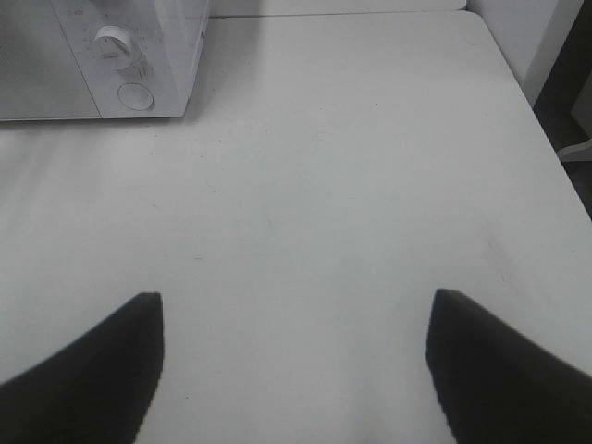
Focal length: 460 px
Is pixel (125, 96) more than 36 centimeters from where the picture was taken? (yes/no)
yes
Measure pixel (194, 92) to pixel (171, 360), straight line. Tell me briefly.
Just about 34.1 centimeters.
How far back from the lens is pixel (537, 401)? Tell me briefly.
Close to 7.4 centimeters.
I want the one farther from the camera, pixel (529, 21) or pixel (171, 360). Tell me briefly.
Probably pixel (529, 21).
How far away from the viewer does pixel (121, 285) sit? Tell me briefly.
Roughly 40.4 centimeters.
